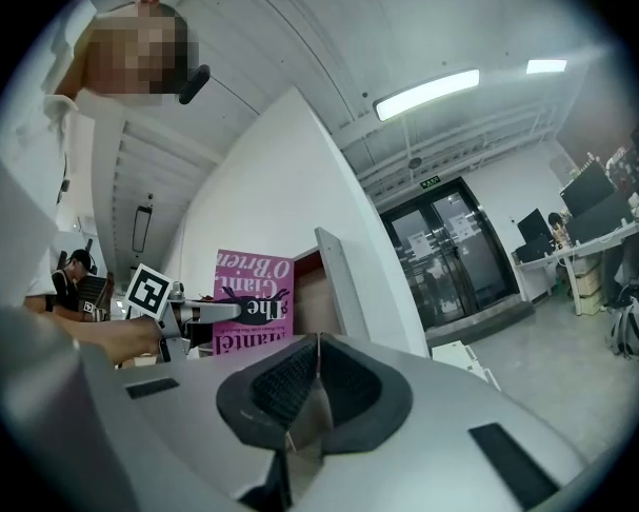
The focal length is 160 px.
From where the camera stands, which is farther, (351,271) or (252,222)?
(252,222)

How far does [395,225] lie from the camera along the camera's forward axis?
291.2 centimetres

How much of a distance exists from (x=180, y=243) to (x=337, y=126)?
236.7 cm

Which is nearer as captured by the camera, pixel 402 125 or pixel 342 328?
pixel 342 328

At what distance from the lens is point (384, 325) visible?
38.5 centimetres

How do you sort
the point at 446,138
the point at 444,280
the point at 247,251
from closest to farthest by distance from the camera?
the point at 247,251 < the point at 446,138 < the point at 444,280

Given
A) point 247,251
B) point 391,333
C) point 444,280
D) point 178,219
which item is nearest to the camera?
point 391,333

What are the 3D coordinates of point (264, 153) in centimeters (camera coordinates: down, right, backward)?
(-65.2, -34.7, -87.0)

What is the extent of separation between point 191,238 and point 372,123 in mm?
2234

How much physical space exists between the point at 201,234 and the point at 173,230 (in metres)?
1.646

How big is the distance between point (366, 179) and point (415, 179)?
3.444 ft

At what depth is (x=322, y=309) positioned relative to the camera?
0.476m

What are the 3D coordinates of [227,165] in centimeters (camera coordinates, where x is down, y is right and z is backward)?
(-80.8, -82.2, -118.9)

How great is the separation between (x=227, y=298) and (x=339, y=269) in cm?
25.9

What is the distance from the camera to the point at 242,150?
1.097 meters

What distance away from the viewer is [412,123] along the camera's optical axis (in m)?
1.428

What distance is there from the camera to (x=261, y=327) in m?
0.290

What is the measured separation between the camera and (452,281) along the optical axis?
2.242 meters

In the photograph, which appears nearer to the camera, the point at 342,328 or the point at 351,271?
the point at 342,328

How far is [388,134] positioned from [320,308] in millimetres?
2188

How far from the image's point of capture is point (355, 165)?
78.62 inches

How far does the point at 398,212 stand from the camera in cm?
290.1

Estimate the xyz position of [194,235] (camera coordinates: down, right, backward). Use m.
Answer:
(-0.201, -1.240, -1.321)
